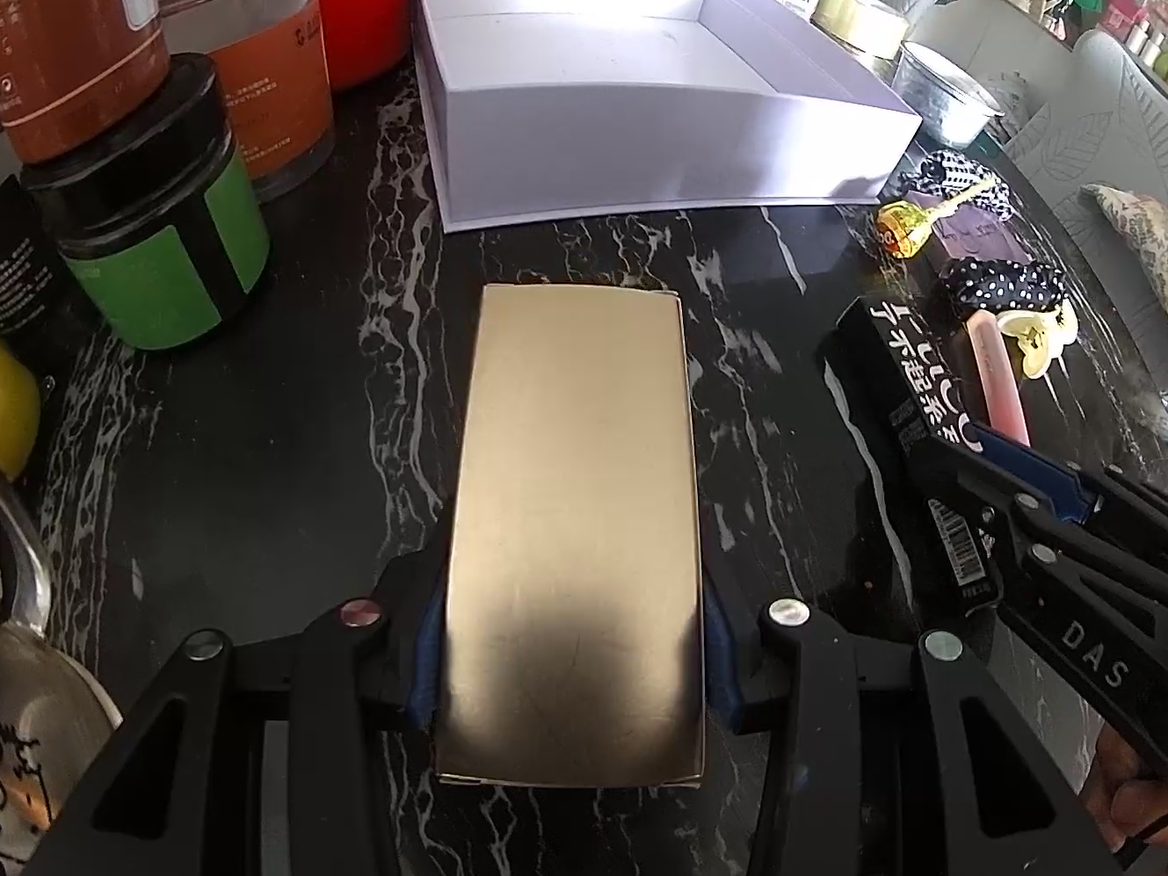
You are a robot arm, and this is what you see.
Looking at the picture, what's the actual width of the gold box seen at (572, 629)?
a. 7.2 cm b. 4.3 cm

b

